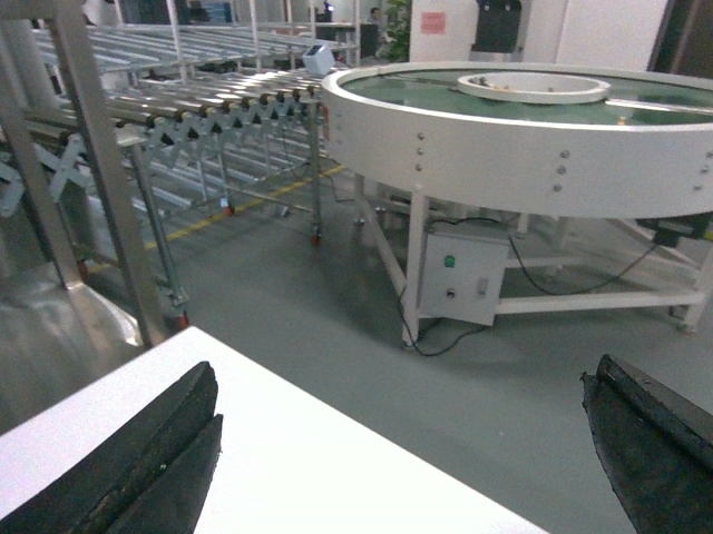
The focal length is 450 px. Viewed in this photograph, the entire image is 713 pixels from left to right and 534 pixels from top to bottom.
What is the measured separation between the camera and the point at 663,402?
3.21 inches

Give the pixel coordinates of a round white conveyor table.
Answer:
[524, 145]

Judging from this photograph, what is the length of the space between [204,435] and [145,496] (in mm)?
19

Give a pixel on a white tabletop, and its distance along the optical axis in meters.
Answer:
[302,466], 0.401 meters

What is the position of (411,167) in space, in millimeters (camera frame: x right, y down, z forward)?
(138, -338, 1370)

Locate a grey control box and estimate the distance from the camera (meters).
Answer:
(462, 277), 1.499 meters

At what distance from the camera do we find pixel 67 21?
59.8 cm

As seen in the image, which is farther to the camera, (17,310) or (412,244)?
(412,244)

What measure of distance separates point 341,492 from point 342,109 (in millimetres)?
1396

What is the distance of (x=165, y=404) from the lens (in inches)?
3.26

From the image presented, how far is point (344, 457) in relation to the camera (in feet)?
1.337

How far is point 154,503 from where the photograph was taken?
0.240ft

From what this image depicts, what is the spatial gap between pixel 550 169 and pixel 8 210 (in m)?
1.458

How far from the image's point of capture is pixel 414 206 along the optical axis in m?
1.428

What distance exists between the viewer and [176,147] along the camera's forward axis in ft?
5.228

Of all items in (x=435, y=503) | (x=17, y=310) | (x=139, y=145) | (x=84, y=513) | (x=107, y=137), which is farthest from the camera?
(x=139, y=145)

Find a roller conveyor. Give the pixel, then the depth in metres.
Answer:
[212, 111], 1.694 metres

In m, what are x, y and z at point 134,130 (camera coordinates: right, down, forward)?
(-0.744, -0.473, 1.430)

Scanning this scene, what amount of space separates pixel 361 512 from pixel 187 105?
5.694 ft

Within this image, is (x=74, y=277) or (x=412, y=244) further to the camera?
(x=412, y=244)

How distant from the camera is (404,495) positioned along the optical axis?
1.236 feet
